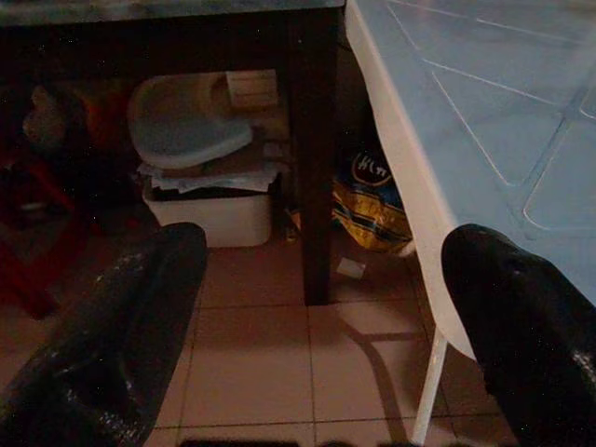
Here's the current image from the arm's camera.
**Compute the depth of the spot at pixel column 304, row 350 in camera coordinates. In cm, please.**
Approximately 83 cm.

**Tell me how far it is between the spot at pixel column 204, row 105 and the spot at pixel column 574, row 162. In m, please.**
About 0.90 m, straight-line.

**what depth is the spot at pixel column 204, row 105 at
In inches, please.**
It's roughly 38 in from the lens.

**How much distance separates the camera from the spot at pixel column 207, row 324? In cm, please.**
Approximately 87 cm.

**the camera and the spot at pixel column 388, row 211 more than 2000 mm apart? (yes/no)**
no

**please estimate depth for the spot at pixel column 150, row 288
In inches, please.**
It's 3 in away.

